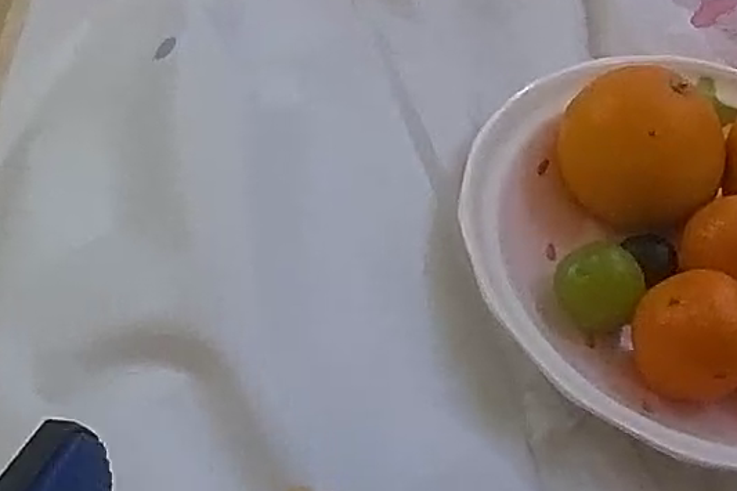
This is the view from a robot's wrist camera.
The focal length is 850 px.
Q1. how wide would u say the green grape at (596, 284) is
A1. ~29 millimeters.

